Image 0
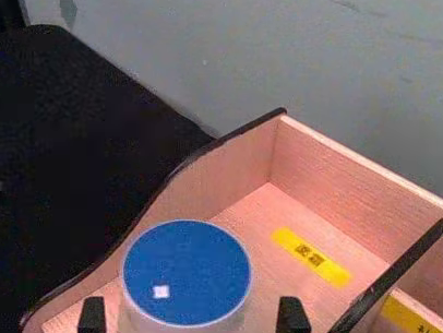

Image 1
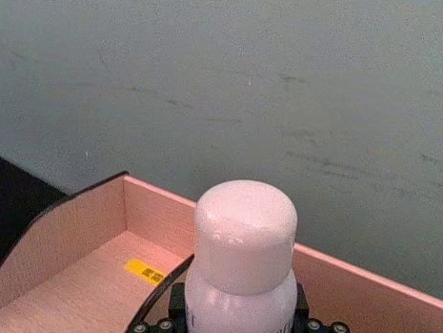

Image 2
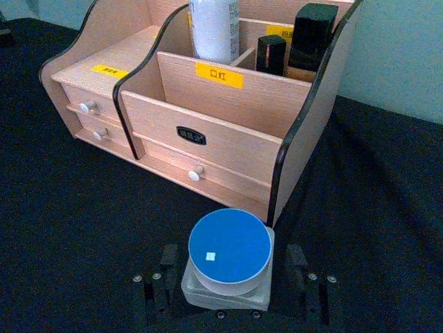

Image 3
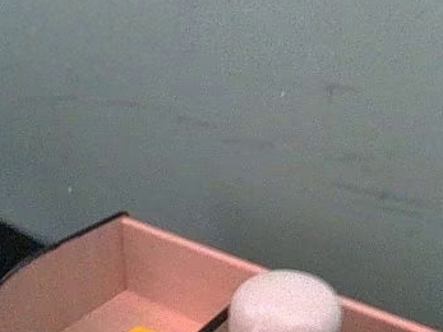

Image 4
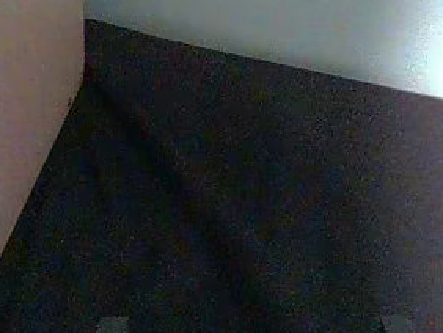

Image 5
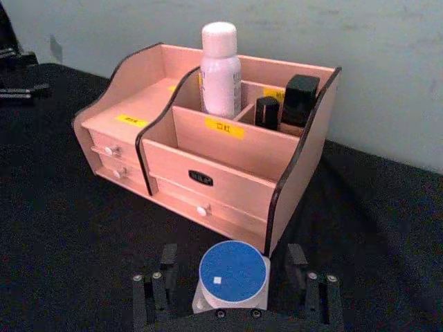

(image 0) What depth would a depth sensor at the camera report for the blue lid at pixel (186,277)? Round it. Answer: ~16 centimetres
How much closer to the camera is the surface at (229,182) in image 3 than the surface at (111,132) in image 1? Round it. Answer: 7 centimetres
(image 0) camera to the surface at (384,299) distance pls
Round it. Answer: ~19 centimetres
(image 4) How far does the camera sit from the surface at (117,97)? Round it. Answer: ~34 centimetres
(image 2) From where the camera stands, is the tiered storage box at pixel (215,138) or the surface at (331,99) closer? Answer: The tiered storage box at pixel (215,138)
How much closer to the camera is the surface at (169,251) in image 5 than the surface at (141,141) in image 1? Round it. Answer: 27 centimetres
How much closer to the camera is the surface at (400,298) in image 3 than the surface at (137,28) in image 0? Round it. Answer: 22 centimetres
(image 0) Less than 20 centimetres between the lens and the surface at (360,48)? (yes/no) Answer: No
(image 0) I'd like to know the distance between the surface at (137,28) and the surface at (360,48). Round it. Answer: ~31 centimetres
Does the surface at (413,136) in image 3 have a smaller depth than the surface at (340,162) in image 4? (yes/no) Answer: Yes
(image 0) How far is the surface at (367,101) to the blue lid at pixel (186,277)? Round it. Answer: ~22 centimetres
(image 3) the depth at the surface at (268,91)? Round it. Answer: ~33 centimetres
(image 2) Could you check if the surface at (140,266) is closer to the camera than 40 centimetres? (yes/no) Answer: Yes
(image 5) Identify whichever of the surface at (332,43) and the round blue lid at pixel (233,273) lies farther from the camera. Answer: The surface at (332,43)
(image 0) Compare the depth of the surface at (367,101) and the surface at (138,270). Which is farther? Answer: The surface at (367,101)
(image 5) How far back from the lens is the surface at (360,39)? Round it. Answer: ~35 centimetres
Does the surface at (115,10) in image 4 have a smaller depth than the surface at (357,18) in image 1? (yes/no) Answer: No
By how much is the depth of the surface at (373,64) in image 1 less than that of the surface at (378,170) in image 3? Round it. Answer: 4 centimetres
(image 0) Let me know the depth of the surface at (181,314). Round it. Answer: ~15 centimetres
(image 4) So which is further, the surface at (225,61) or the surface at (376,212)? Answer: The surface at (225,61)
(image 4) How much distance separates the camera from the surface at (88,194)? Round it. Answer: ~29 centimetres
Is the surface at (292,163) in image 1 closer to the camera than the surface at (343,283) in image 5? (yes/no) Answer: No
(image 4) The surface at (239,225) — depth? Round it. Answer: ~29 centimetres
